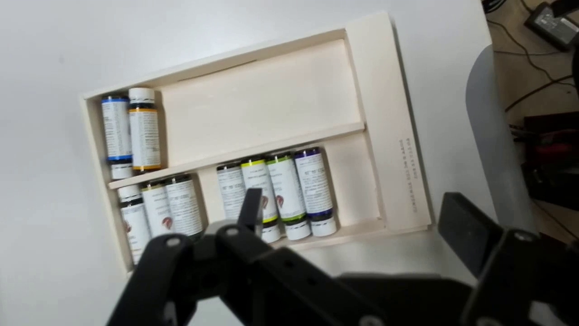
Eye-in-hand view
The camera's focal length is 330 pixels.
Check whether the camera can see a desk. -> yep
